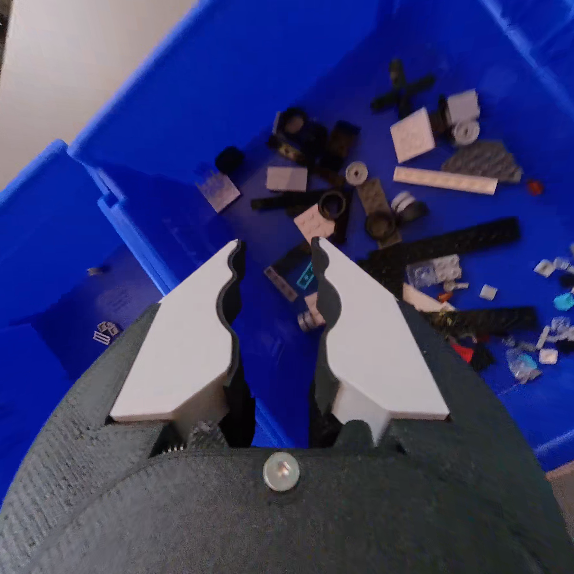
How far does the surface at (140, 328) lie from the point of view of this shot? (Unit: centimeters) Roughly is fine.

From the viewpoint of this photo, the surface at (140, 328) is 8 centimeters away.

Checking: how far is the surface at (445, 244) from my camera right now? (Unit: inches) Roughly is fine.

The estimated depth of the surface at (445, 244) from the camera is 8 inches.

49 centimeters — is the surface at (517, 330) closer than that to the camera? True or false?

true

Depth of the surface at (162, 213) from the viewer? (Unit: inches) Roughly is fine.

The surface at (162, 213) sits 6 inches from the camera.

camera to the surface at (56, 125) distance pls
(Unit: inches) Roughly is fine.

Looking through the camera, the surface at (56, 125) is about 9 inches away.

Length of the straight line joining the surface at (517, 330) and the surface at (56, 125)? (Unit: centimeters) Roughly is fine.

The distance of the surface at (517, 330) from the surface at (56, 125) is about 39 centimeters.

